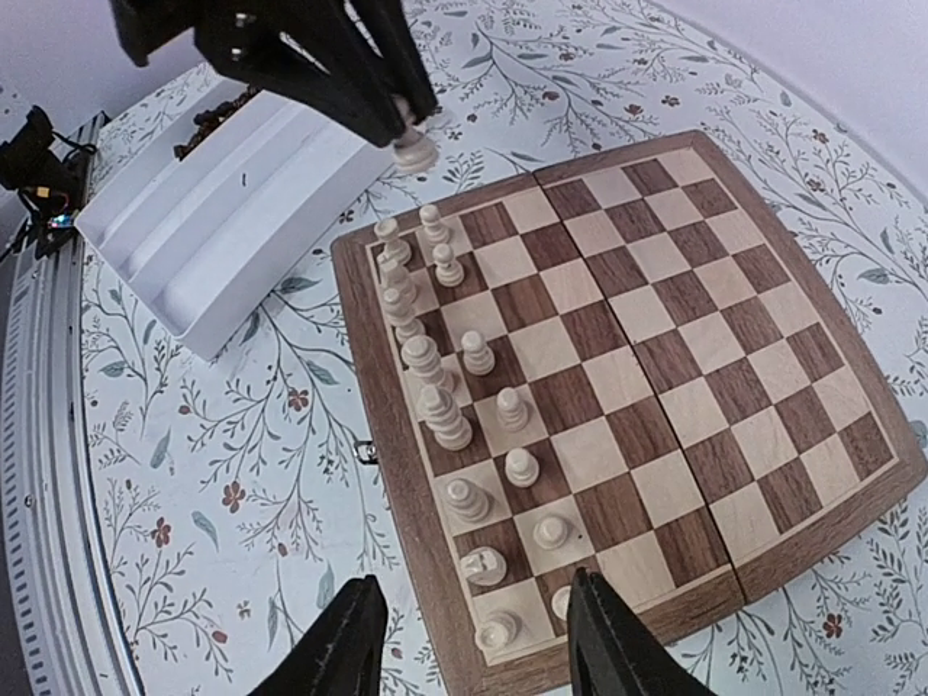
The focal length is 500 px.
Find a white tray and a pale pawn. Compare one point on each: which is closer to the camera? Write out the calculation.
White tray: pixel (200, 232), depth ≈ 36.3 cm
Pale pawn: pixel (479, 354), depth ≈ 25.1 cm
Depths: 25.1 < 36.3
Closer to the camera: pale pawn
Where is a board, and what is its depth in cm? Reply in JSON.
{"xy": [717, 434], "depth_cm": 22.2}
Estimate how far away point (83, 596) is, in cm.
24.5
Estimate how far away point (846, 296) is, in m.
0.27
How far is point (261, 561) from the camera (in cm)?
24.9
